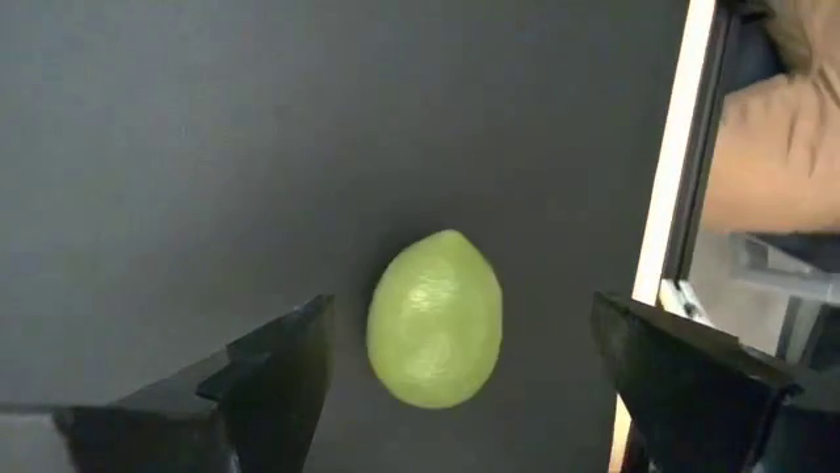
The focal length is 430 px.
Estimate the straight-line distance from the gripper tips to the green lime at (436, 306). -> The Euclidean distance from the gripper fingertips to the green lime at (436, 306) is 1.2 inches.
